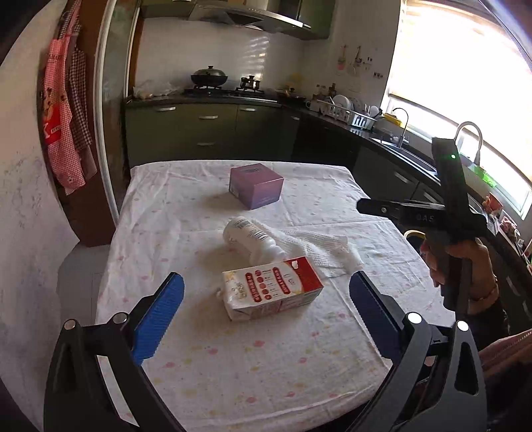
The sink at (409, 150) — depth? 114.8 cm from the camera.
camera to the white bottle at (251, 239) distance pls Looks like 26.5 cm.
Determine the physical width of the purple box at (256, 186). Looks like 11.2 cm.
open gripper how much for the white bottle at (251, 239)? Looks like 4.2 cm.
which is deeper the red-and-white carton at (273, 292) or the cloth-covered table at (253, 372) That's the red-and-white carton.
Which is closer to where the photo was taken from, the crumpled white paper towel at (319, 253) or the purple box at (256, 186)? Closer: the crumpled white paper towel
